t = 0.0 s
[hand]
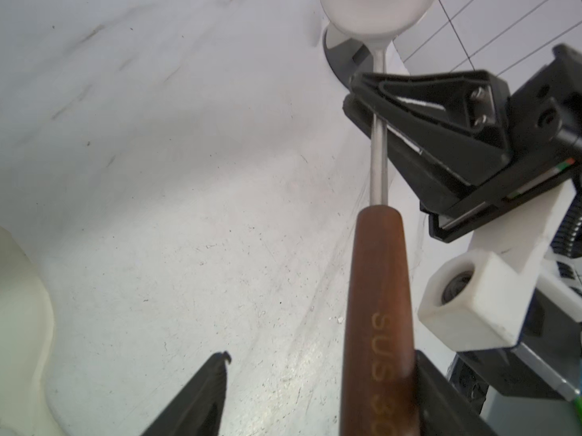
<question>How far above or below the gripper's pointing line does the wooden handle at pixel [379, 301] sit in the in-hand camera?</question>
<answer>Should be 2.4 centimeters up.</answer>
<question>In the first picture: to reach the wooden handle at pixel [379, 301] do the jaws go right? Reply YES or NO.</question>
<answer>YES</answer>
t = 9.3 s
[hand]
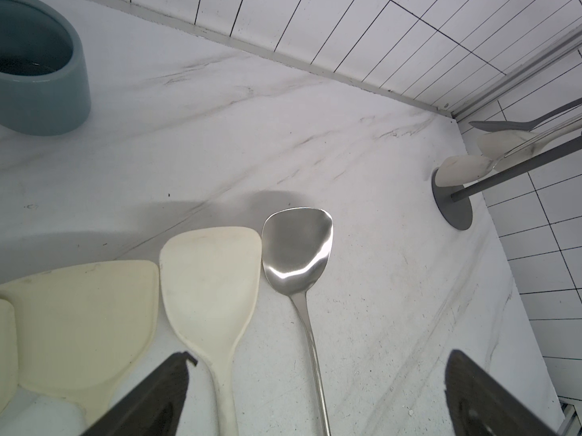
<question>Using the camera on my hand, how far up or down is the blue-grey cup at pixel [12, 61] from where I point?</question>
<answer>Offset is 9.1 centimeters up.</answer>
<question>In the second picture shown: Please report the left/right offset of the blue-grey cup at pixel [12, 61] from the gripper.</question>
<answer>For the blue-grey cup at pixel [12, 61]: 24.3 centimeters to the left.</answer>
